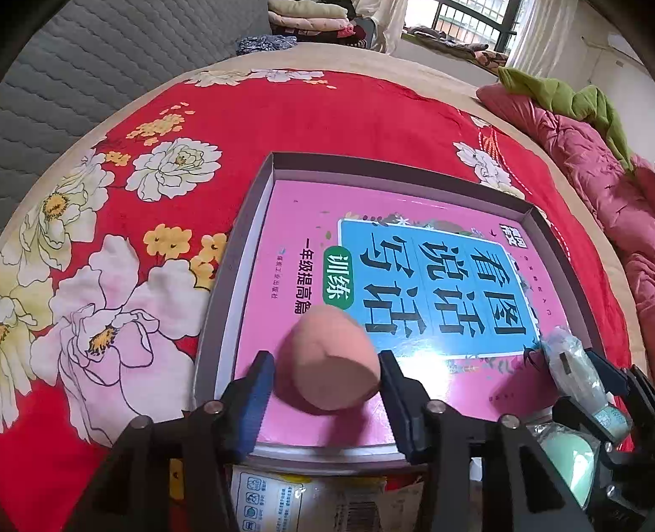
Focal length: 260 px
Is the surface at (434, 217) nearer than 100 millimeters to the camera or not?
No

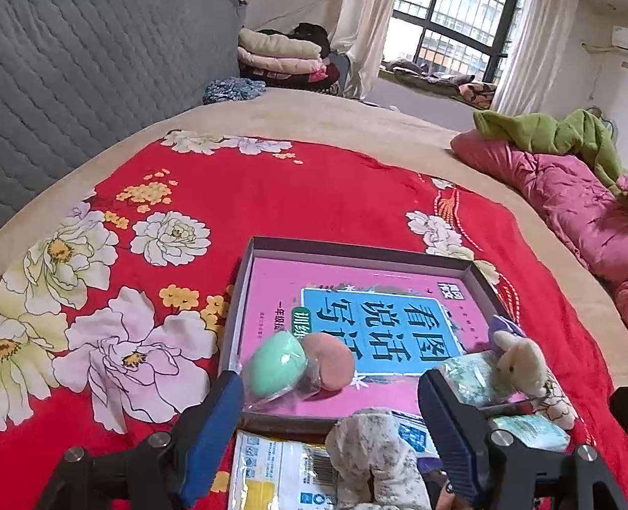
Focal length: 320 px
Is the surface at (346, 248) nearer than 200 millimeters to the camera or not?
No

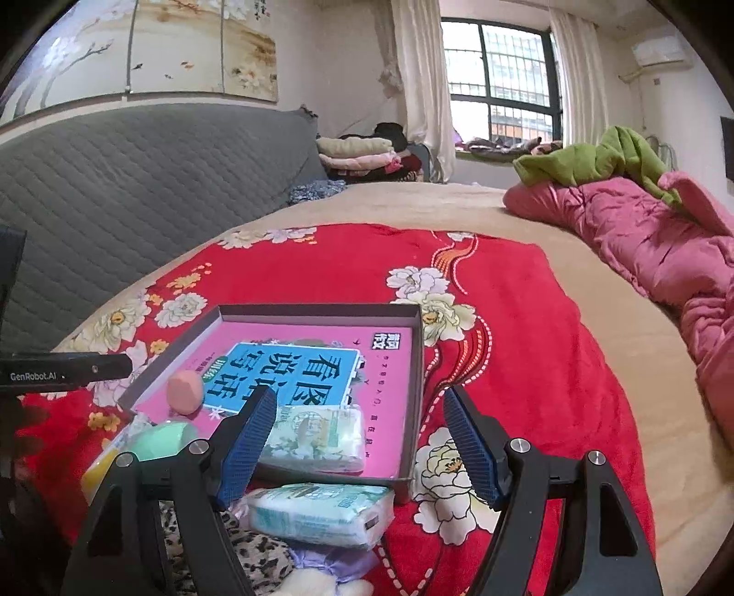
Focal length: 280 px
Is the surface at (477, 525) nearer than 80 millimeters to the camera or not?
No

